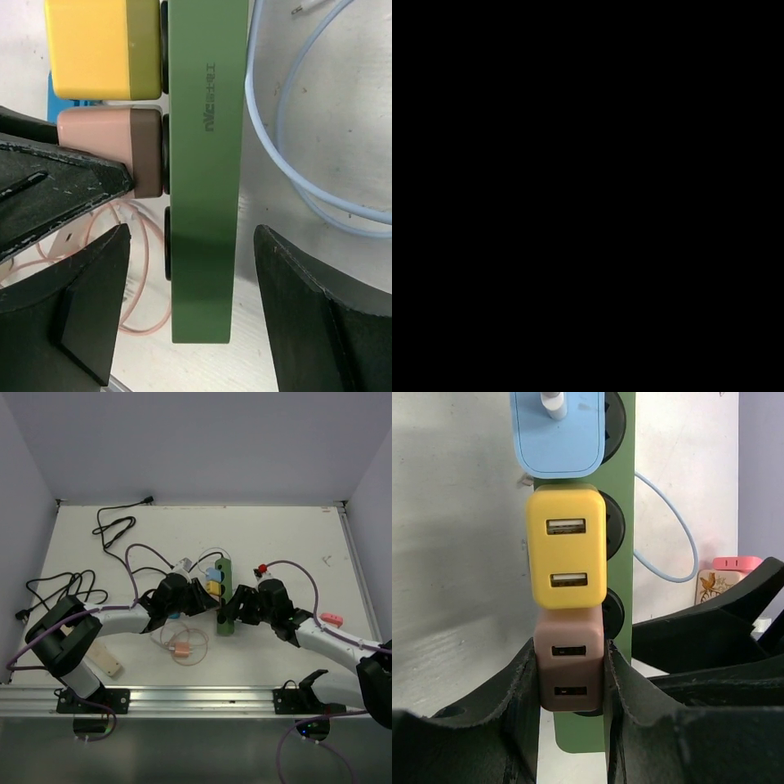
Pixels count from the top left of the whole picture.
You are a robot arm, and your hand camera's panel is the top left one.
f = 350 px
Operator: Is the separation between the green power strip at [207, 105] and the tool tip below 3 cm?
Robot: No
